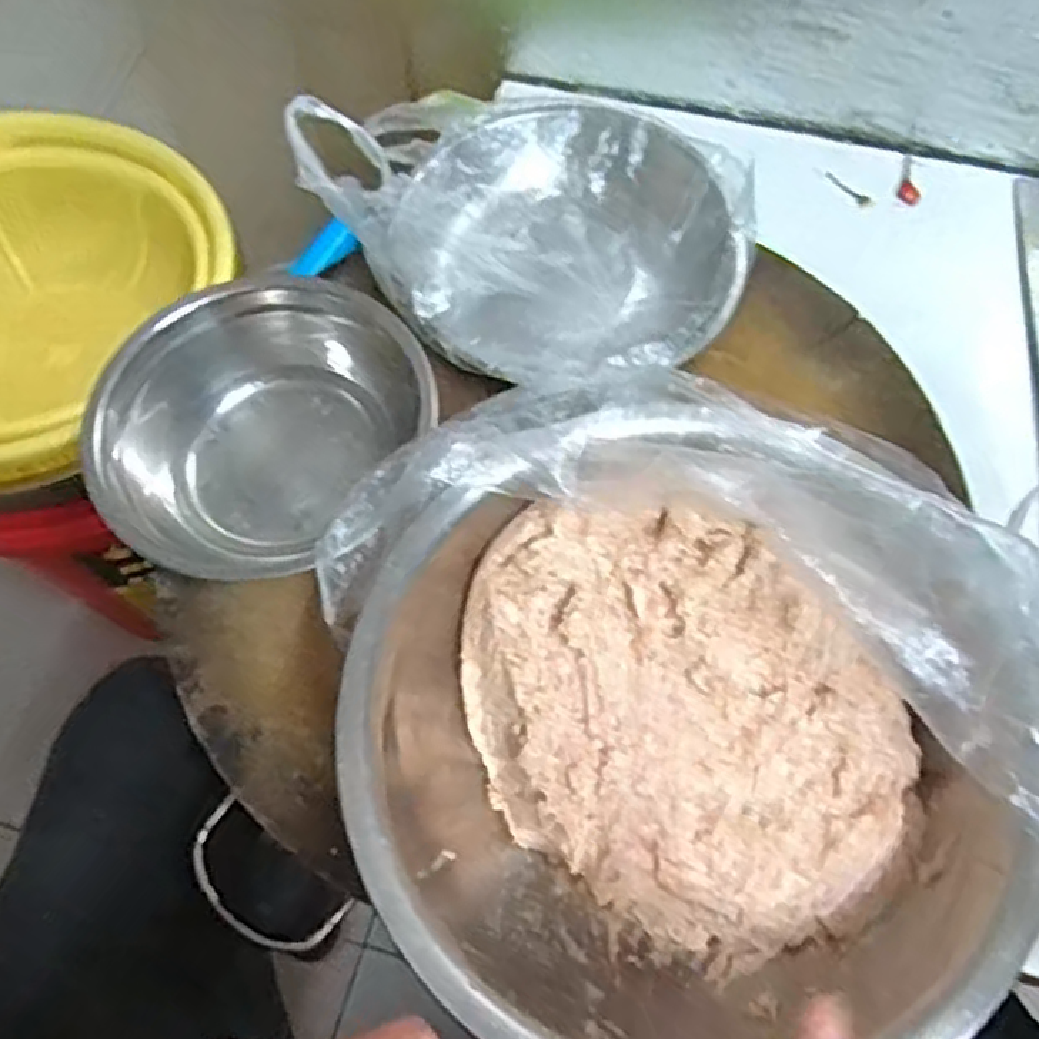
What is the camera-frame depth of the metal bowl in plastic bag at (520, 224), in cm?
51.5
